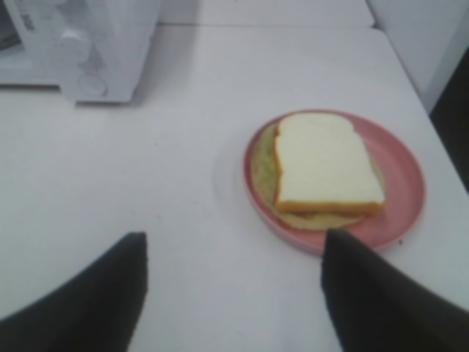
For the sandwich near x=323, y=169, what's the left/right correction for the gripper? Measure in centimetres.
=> 10.2 cm to the right
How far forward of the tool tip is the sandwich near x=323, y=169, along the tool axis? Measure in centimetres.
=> 26.5 cm
